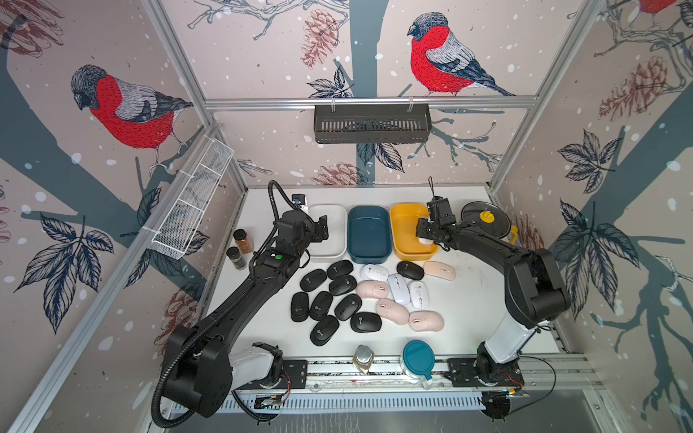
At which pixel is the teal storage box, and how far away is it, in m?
(369, 228), 1.076 m
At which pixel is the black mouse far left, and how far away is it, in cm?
(300, 301), 86.4 cm
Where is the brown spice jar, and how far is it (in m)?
(244, 243), 0.967 m
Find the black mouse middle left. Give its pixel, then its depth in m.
(322, 301), 0.870 m
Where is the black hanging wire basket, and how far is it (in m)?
(360, 123), 1.065 m
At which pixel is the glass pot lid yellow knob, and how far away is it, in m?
(483, 218), 0.941 m
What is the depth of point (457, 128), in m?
1.054
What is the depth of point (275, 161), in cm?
118.7
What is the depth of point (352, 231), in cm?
106.4
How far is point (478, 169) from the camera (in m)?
1.214
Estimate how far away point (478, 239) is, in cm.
62.5
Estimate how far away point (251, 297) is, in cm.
49.8
